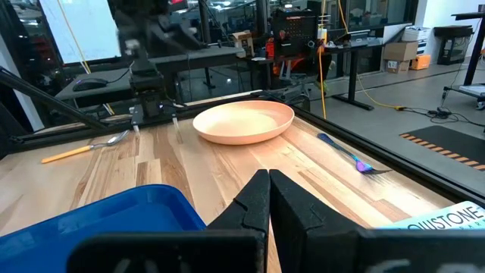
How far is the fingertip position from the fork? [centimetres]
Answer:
35.7 centimetres
